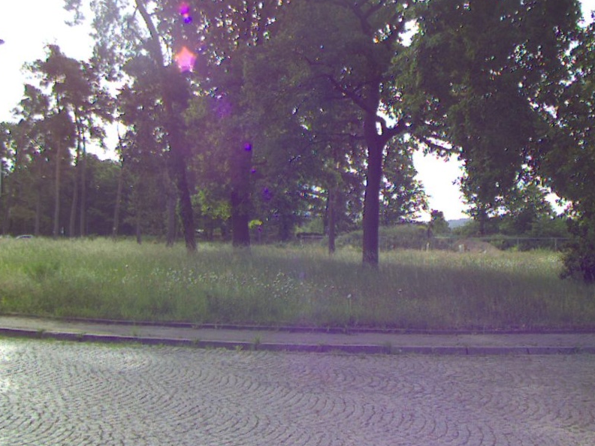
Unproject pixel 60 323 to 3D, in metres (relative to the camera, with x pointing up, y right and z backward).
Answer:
(-1.61, -3.93, -12.20)

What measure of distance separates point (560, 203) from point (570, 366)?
39.1 feet

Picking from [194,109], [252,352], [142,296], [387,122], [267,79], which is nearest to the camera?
[252,352]

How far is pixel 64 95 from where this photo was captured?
72.2 m

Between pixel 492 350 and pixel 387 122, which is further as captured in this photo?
pixel 387 122

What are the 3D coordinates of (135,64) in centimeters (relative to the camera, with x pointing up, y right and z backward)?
(743, -791, -3608)

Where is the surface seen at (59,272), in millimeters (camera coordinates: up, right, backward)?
(-1001, -5001, -15450)

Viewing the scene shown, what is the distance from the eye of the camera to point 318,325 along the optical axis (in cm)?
1240

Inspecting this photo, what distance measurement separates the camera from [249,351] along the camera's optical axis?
32.6 ft

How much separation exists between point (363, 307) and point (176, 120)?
26.5 metres

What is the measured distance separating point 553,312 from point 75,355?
855 cm

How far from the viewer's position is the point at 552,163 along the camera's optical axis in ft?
65.4

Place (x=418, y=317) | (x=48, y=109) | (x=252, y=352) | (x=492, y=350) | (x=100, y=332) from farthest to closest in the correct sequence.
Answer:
(x=48, y=109) → (x=418, y=317) → (x=100, y=332) → (x=492, y=350) → (x=252, y=352)

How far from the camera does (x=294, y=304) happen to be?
13261 millimetres

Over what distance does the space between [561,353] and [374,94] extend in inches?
763

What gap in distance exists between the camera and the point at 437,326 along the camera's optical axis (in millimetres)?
12421

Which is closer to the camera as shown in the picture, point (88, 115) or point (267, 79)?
point (267, 79)

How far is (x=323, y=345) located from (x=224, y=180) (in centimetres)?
3092

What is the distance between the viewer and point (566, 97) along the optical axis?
63.5 feet

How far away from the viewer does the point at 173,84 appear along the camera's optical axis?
3684cm

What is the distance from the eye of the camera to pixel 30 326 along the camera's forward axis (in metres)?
12.2

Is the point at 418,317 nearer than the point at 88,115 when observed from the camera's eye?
Yes

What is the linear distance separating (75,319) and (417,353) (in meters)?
6.16
